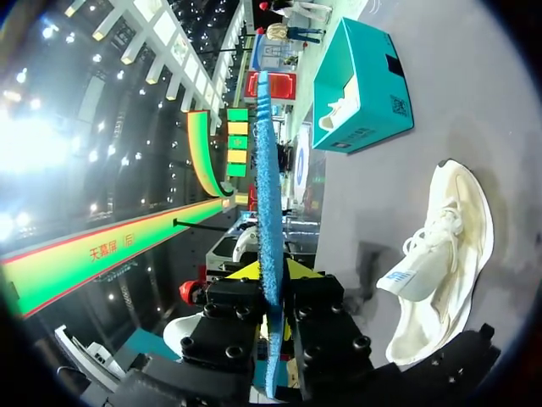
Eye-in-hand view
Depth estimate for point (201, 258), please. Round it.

about 7.5 metres

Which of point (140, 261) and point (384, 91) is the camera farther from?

point (140, 261)

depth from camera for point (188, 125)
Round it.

about 7.0 metres

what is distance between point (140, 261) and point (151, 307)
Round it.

about 2.2 metres

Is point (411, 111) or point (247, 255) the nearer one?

point (247, 255)

